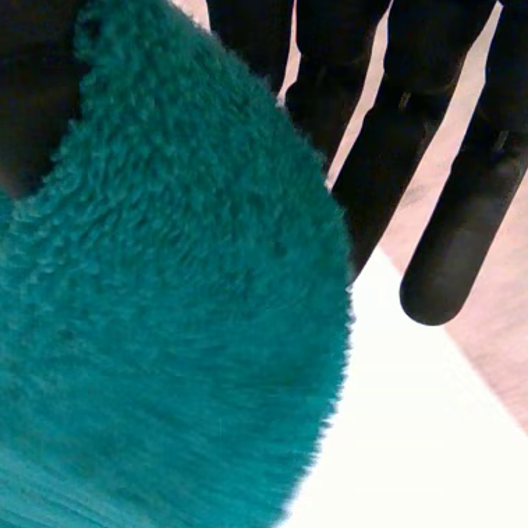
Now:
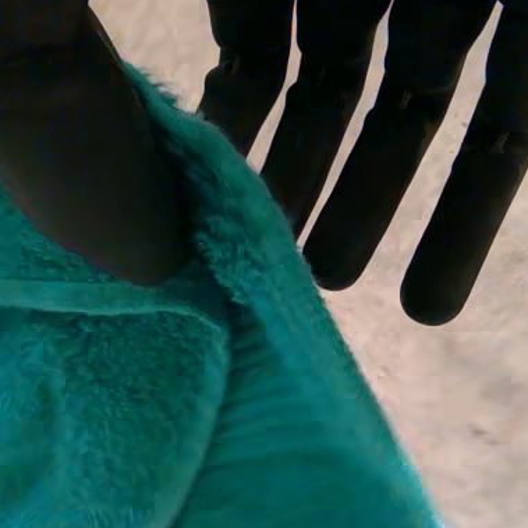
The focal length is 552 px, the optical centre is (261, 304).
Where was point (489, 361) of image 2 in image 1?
out of view
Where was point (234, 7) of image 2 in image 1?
moved
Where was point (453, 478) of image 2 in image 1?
[519, 367]
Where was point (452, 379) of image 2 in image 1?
out of view
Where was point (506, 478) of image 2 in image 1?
out of view
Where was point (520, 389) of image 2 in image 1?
out of view
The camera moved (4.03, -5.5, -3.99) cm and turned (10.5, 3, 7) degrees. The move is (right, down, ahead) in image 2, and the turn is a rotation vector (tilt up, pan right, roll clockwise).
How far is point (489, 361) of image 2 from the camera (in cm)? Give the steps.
Same point in image 1: out of view, so can't triangulate
Estimated depth: about 58.4 cm
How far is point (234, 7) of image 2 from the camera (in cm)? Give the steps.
Same point in image 1: it moved, so can't triangulate
Estimated depth: about 12.4 cm
